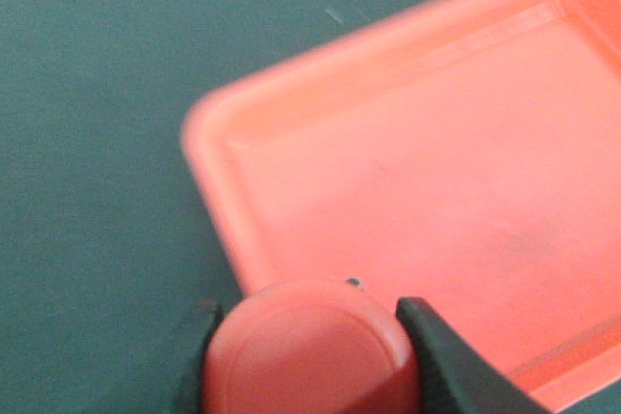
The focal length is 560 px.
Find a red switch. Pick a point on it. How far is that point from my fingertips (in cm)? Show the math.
Where the fingertips would meet: at (314, 337), depth ~ 12.0 cm
Red switch: at (309, 394), depth ~ 8.7 cm
Forward = object depth - fingertip depth = 8.7 - 12.0 = -3.3 cm
Right of the fingertips ~ -0.1 cm
Down from the fingertips ~ 0.0 cm
Straight-line distance = sqrt(forward**2 + right**2 + down**2) = sqrt((-3.3)**2 + (-0.1)**2 + 0.0**2) = 3.3 cm
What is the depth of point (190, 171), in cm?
38.7
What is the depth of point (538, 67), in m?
0.403
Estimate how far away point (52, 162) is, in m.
0.398
